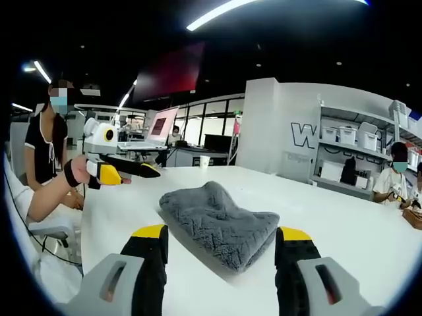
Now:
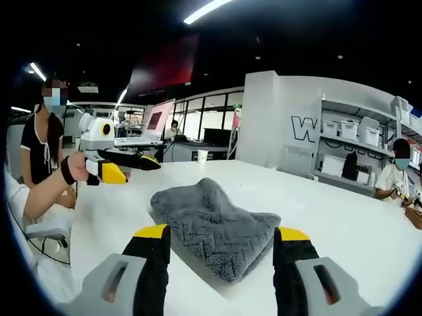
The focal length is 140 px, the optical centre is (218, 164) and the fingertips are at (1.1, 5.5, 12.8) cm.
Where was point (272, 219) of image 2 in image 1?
[272, 217]
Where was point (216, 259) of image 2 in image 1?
[224, 249]
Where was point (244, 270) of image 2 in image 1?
[248, 259]
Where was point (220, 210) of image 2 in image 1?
[225, 209]
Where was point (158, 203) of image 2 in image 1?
[168, 202]
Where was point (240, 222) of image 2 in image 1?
[243, 220]
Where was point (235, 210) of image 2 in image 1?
[239, 210]
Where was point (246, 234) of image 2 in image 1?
[250, 229]
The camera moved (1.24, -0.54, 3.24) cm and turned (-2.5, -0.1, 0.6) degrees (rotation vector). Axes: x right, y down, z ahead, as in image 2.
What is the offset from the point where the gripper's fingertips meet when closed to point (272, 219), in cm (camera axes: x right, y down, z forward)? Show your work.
Same point in image 1: (272, 217)
Lens distortion: too large to triangulate
Estimated depth ≈ 23.3 cm
Right of the camera ≈ 10.2 cm
Down from the camera ≈ 10.3 cm
Offset = (right, down, depth) − fingertips = (10.2, 10.3, 23.3) − (1.1, 5.5, 12.8) = (9.1, 4.8, 10.5) cm
Between the fingers? no
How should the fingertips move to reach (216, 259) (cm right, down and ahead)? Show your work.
Same point in image 1: (224, 249)
Lens distortion: too large to triangulate
Estimated depth ≈ 14.6 cm
Right of the camera ≈ -0.2 cm
Down from the camera ≈ 12.0 cm
Offset = (right, down, depth) − fingertips = (-0.2, 12.0, 14.6) − (1.1, 5.5, 12.8) = (-1.3, 6.5, 1.8) cm
Between the fingers? no
